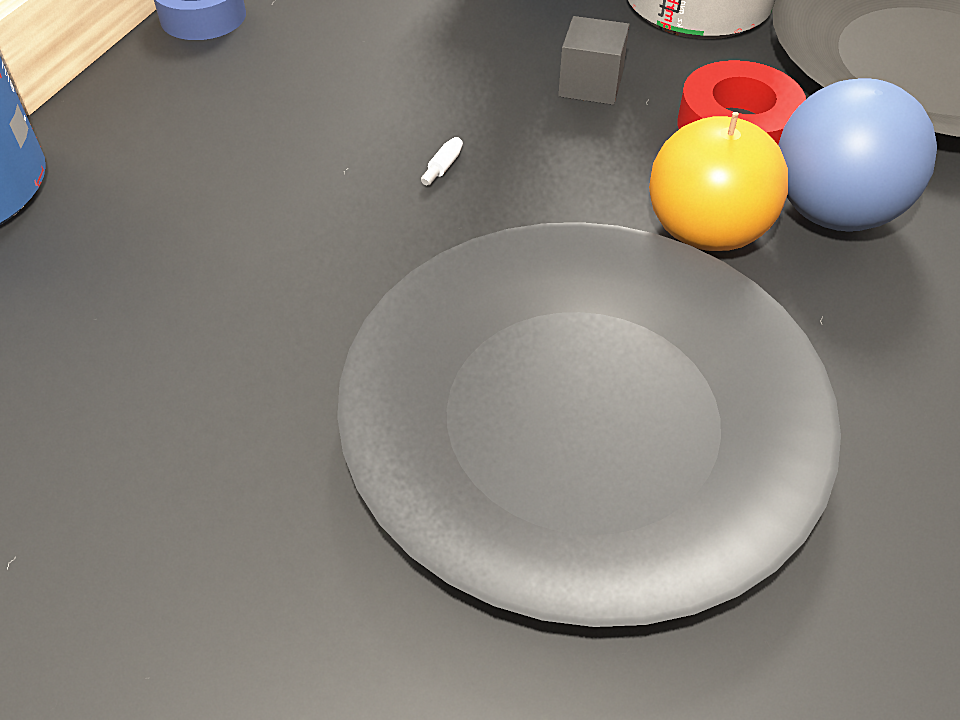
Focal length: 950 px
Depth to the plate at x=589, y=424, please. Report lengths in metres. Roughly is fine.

about 0.37 m

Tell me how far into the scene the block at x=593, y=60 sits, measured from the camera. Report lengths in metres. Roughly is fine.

about 0.49 m

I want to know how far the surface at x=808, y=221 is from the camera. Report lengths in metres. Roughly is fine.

about 0.45 m

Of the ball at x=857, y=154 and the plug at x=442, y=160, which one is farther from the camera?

the plug

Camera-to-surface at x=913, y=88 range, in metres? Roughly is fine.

about 0.51 m

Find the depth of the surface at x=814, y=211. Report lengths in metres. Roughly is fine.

about 0.42 m

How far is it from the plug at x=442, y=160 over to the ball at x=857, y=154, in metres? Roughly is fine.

about 0.19 m

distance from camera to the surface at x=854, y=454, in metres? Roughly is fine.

about 0.36 m

